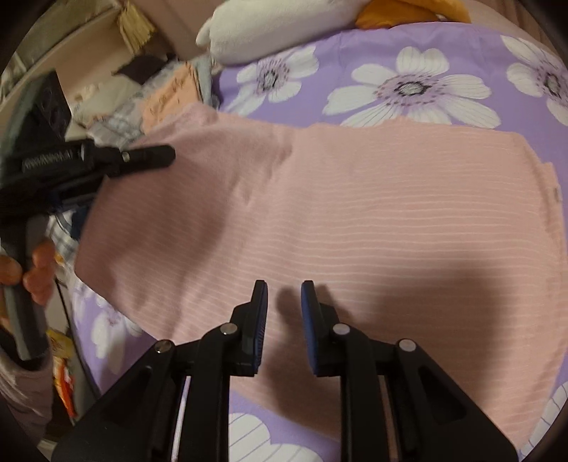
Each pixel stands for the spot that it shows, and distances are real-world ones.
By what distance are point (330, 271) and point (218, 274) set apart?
2.74 inches

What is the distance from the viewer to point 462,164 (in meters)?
0.11

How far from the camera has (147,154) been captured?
4.79 inches

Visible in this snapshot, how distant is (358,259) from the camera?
0.12 m

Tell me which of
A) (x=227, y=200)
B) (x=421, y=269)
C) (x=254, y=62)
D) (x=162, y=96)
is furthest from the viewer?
(x=162, y=96)

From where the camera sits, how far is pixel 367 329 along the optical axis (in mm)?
101

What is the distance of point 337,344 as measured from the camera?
0.07 metres

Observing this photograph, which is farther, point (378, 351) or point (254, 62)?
point (254, 62)

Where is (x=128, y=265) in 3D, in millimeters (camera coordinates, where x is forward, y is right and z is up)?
(115, -102, -21)

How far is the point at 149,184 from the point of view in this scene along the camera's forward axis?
129 mm

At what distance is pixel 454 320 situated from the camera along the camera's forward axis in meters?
0.08

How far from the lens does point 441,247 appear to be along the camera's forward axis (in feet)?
0.33

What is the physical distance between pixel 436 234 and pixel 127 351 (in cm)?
33.2

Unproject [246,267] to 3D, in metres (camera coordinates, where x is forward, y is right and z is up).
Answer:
(0.134, -0.024, -0.021)

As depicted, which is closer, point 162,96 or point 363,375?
point 363,375

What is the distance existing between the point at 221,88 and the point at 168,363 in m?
0.60

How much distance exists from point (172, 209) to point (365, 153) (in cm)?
15.4
